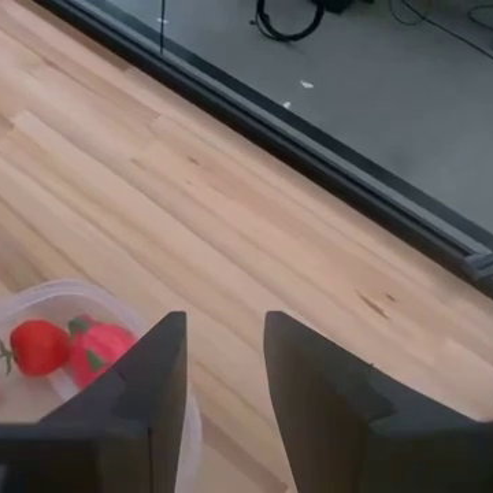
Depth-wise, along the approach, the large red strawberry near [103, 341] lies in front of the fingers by 15.3 centimeters.
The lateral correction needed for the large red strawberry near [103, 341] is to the left.
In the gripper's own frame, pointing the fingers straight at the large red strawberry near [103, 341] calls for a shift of 6.7 centimeters left and 10.2 centimeters down.
